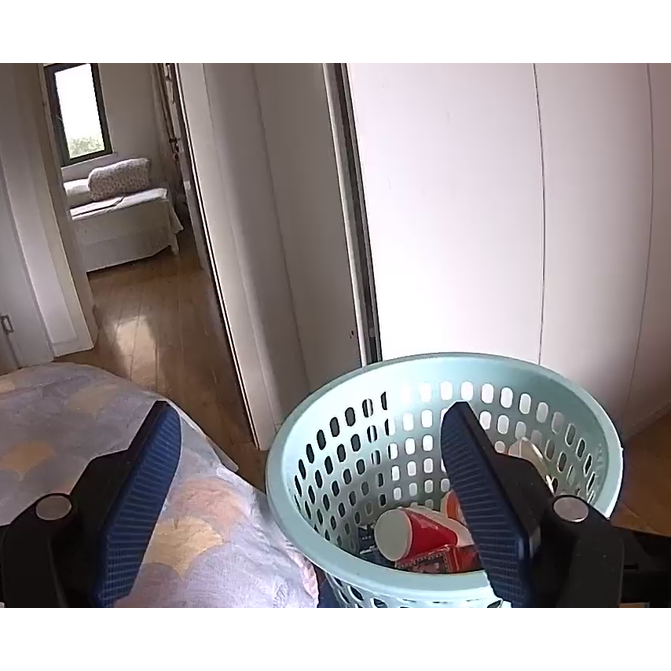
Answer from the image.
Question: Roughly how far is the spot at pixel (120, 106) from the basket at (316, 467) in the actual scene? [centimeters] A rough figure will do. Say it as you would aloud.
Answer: five hundred twenty-seven centimetres

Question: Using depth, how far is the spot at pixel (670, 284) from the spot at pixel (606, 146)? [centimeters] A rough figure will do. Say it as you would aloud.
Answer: forty-five centimetres

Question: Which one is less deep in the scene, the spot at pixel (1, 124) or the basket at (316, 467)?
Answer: the basket at (316, 467)

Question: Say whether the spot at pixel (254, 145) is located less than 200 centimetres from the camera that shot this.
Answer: yes

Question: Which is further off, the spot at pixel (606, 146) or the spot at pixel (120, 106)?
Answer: the spot at pixel (120, 106)

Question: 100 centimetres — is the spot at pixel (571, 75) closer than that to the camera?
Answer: yes

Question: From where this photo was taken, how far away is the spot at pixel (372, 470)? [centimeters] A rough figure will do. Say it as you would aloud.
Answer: forty-seven centimetres

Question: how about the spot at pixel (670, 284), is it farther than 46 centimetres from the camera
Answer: yes

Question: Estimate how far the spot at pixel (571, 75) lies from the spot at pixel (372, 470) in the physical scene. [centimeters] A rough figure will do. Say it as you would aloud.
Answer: seventy-three centimetres

